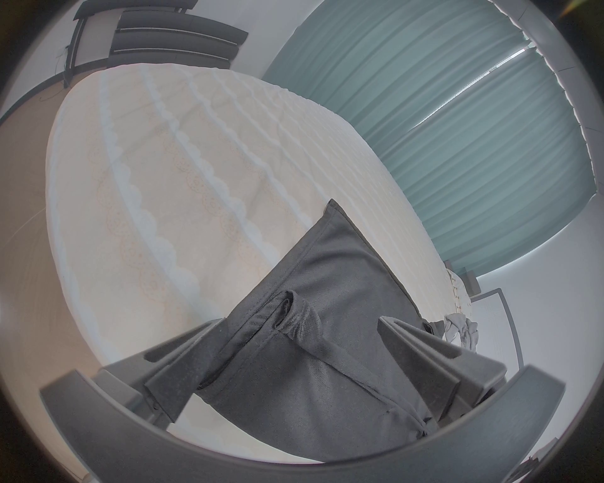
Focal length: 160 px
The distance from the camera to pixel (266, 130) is 26.4 cm.
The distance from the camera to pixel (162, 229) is 10.2 cm.
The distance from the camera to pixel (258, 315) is 12.3 cm.
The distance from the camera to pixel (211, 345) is 7.2 cm.
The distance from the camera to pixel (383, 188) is 62.7 cm.
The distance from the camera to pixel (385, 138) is 118.1 cm.
